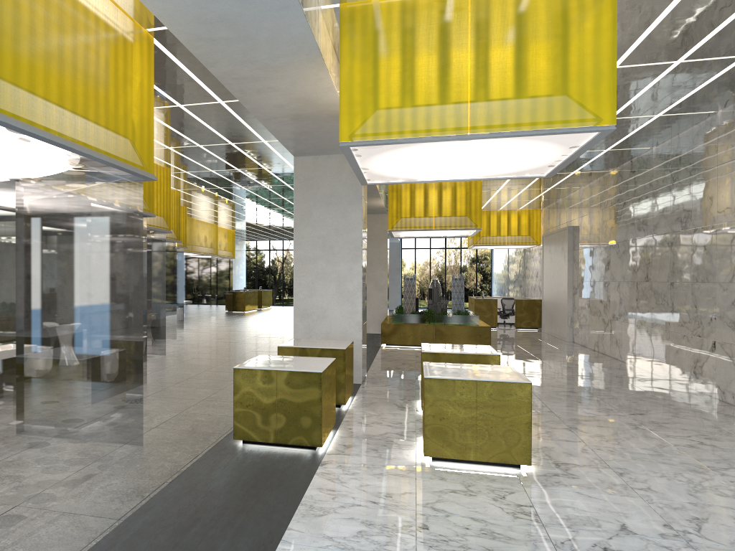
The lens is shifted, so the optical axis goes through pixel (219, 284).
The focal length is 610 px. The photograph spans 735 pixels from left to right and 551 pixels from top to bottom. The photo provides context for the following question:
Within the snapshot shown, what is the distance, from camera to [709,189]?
1294cm

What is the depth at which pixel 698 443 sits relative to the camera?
9.18m

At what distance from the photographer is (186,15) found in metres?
6.81

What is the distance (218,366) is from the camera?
55.7 ft

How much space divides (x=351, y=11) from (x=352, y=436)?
606cm

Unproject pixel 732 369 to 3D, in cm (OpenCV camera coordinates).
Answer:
(1004, 166, 1197)

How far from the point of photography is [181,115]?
1299 cm

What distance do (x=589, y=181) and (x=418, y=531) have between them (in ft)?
66.0

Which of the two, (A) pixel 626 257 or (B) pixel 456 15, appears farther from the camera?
(A) pixel 626 257

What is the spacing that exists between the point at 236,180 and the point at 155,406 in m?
11.8

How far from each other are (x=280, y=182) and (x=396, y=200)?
13.5 feet

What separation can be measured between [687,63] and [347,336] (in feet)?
26.1

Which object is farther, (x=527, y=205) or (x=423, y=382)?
(x=527, y=205)

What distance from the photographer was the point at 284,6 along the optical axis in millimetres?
6573

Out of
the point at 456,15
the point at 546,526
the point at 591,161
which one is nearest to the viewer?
the point at 546,526

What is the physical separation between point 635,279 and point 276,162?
10640 mm

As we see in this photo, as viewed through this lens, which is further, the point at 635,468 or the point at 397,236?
the point at 397,236

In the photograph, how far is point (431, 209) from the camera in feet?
69.5

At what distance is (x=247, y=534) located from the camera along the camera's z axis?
19.1ft

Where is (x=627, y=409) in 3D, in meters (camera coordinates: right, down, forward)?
(7.71, 2.35, 11.55)

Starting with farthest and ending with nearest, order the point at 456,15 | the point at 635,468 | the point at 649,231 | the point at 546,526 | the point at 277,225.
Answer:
1. the point at 277,225
2. the point at 649,231
3. the point at 635,468
4. the point at 456,15
5. the point at 546,526

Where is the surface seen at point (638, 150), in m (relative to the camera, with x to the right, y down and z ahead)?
(11.18, -3.58, 16.29)

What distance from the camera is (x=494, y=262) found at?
48251 mm
